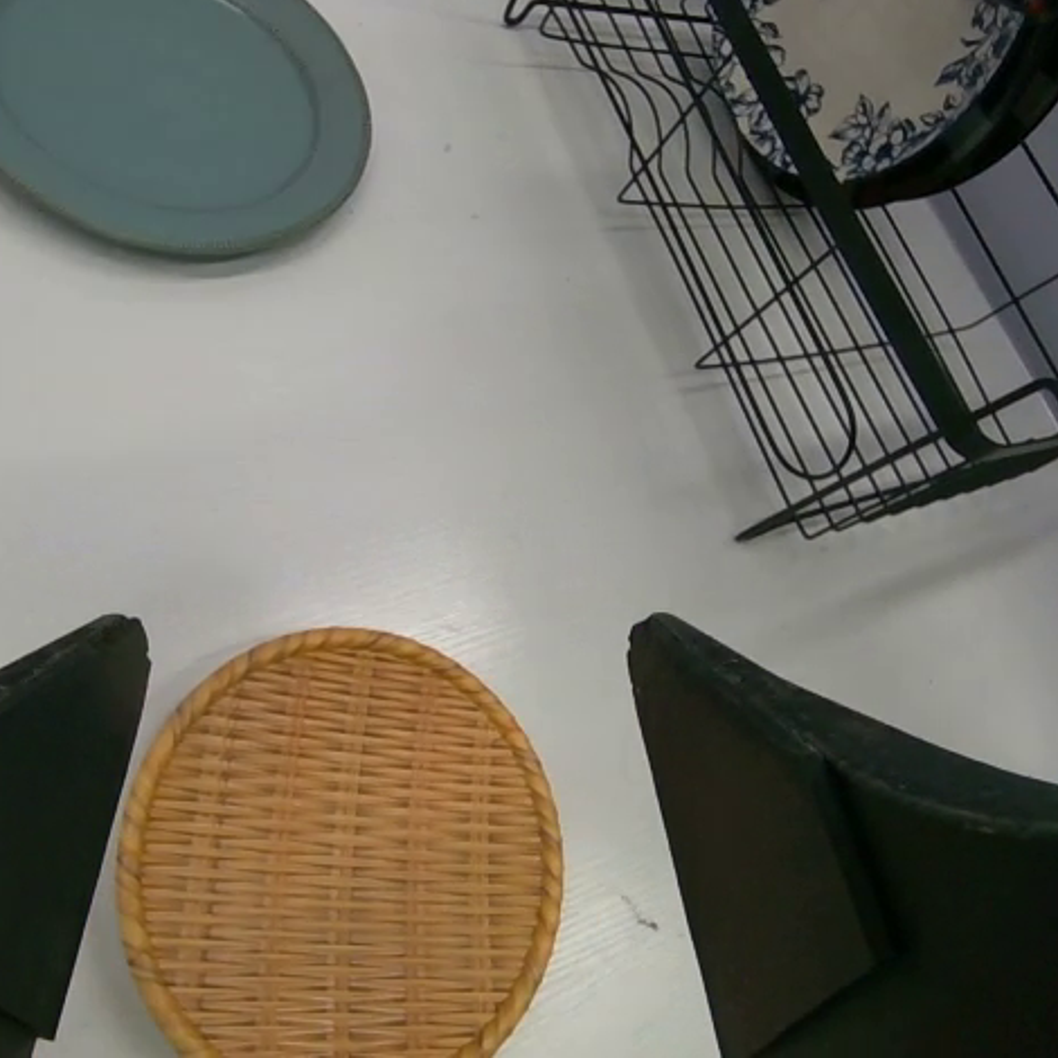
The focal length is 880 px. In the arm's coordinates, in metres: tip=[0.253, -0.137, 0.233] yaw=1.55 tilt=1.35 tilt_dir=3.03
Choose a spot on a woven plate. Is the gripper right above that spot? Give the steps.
Woven plate: pixel (338, 876)
Going straight down, the gripper lands at: (200, 801)
Gap right in the image ~ 0.056 m
Gap up in the image ~ -0.025 m
Image right, in the arm's axes = (cos(yaw), sin(yaw)) = (cos(1.55), sin(1.55)) = (0.021, 1.000)
Image up, in the arm's axes = (-sin(yaw), cos(yaw)) = (-1.000, 0.021)
Move = gap right * image right + gap up * image up = 0.056 * (0.021, 1.000) + (-0.025) * (-1.000, 0.021) = (0.026, 0.055) m
New position = tip + move = (0.253, -0.137) + (0.026, 0.055) = (0.279, -0.082) m
Length of the move = sqrt(0.026**2 + 0.055**2) = 0.061 m
Lined up (within 0.02 m)? 0.061 >= 0.02, so no
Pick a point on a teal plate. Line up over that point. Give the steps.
Teal plate: pixel (178, 113)
Going straight down, the gripper lands at: (200, 801)
Gap right in the image ~ -0.046 m
Gap up in the image ~ 0.334 m
Image right, in the arm's axes = (cos(yaw), sin(yaw)) = (cos(1.55), sin(1.55)) = (0.021, 1.000)
Image up, in the arm's axes = (-sin(yaw), cos(yaw)) = (-1.000, 0.021)
Move = gap right * image right + gap up * image up = -0.046 * (0.021, 1.000) + 0.334 * (-1.000, 0.021) = (-0.335, -0.039) m
New position = tip + move = (0.253, -0.137) + (-0.335, -0.039) = (-0.082, -0.176) m
Length of the move = sqrt((-0.335)**2 + (-0.039)**2) = 0.337 m
Lined up already (within 0.02 m)? 0.337 >= 0.02, so no
